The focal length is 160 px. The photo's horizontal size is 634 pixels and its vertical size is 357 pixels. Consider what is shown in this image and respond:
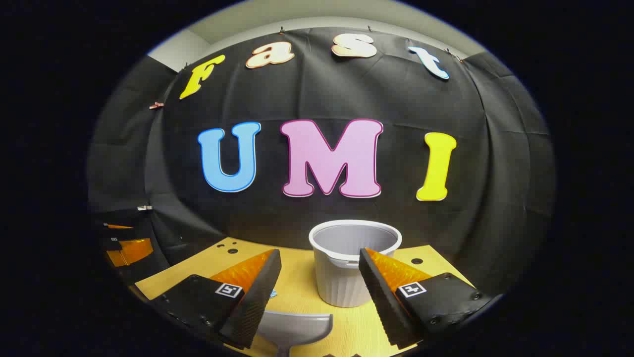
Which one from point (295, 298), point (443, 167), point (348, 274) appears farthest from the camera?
point (443, 167)

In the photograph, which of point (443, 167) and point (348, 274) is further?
point (443, 167)

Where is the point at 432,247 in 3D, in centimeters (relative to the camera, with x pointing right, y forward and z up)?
(53.9, 54.2, -34.9)

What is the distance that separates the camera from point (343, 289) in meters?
0.264

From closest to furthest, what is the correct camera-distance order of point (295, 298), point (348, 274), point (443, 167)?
point (348, 274) < point (295, 298) < point (443, 167)

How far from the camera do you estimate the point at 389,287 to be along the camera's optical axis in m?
0.071

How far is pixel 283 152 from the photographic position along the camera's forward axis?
0.584 m

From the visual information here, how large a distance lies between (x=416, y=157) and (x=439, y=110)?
28.1cm

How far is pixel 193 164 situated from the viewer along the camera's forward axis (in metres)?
0.567

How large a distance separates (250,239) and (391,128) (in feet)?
2.812

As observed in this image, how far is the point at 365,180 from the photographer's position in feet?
1.825

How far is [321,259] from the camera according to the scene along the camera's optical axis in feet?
0.905

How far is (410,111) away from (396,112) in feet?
0.211

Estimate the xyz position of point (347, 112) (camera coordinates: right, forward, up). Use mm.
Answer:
(108, 519, 287)

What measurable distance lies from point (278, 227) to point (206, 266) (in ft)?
1.280

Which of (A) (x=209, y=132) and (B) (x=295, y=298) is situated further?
(A) (x=209, y=132)

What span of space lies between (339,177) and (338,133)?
0.181 meters

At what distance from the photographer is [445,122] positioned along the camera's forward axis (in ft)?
1.510

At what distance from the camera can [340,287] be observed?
0.876ft

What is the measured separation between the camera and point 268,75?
51.6 cm

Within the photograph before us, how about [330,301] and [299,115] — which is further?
[299,115]

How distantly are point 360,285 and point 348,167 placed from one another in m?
0.426

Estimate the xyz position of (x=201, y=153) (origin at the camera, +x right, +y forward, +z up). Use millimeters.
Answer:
(-533, 570, 150)
